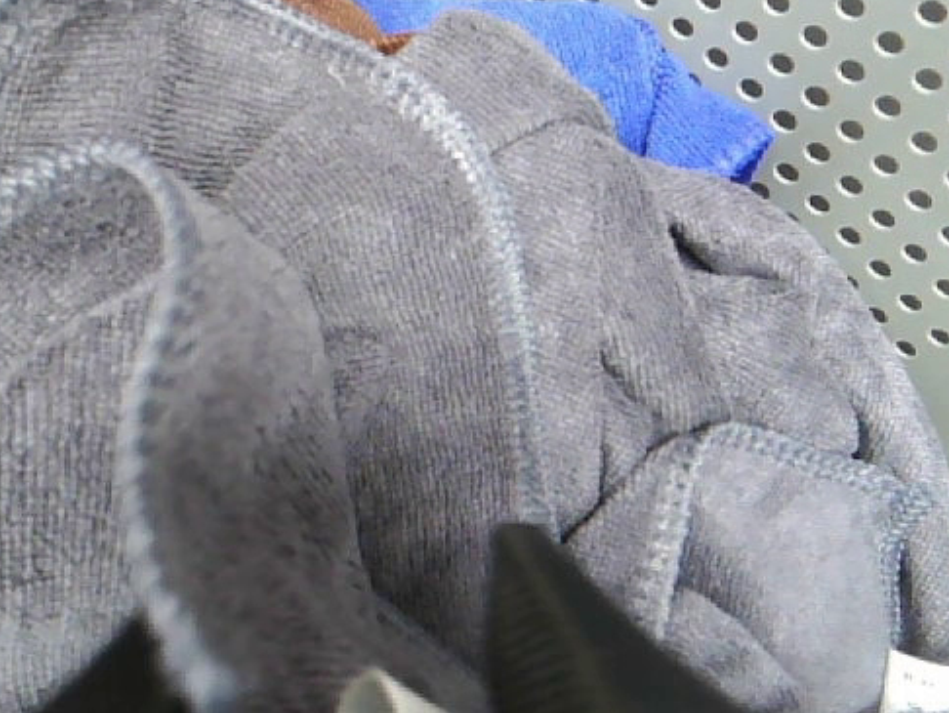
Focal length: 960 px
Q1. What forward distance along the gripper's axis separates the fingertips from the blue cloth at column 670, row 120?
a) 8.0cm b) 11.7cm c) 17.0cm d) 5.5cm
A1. b

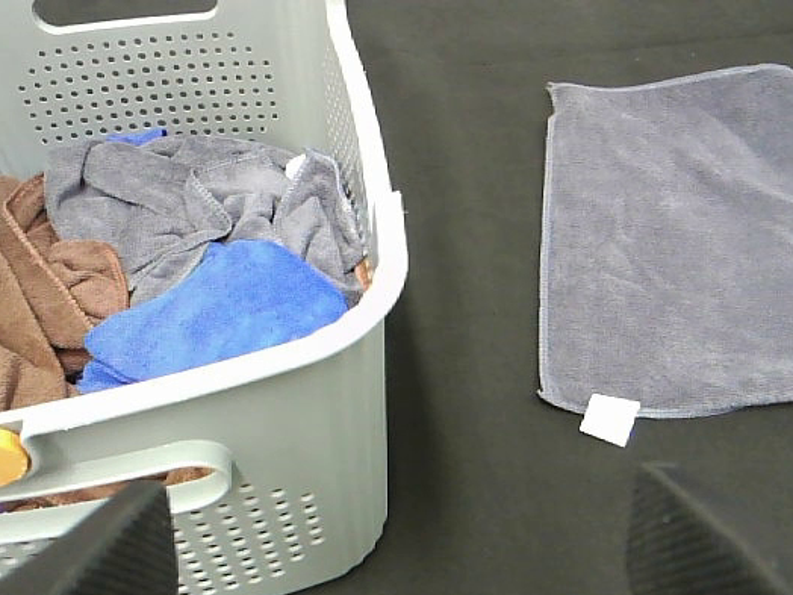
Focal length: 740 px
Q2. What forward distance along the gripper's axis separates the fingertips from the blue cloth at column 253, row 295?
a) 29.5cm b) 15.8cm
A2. a

